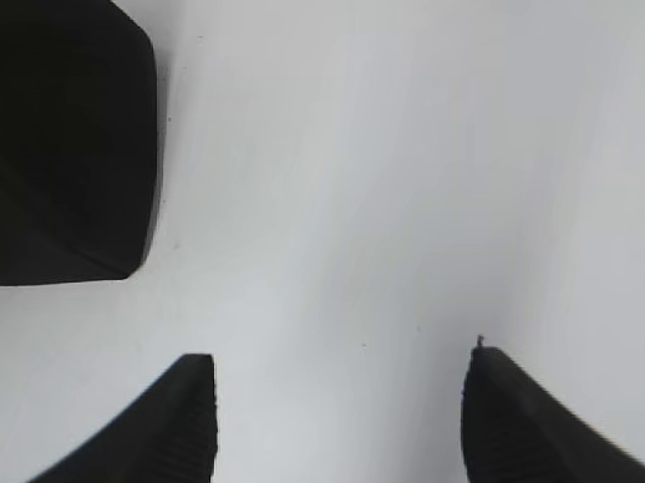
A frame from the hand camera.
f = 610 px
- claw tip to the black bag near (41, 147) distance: 8.8 inches.
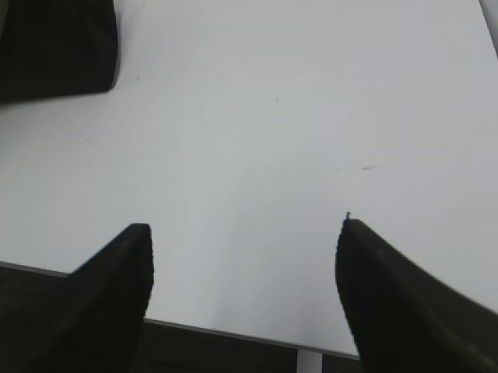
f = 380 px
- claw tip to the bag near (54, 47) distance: 14.3 inches.
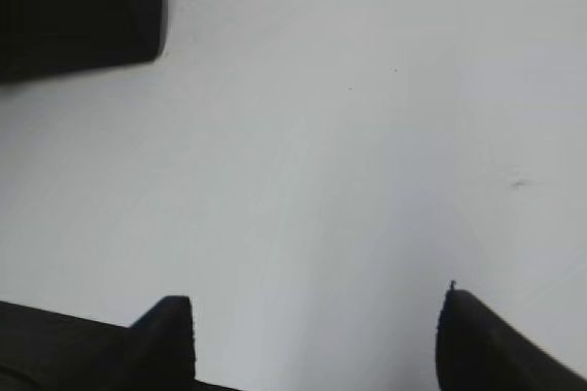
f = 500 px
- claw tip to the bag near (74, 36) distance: 13.9 inches.
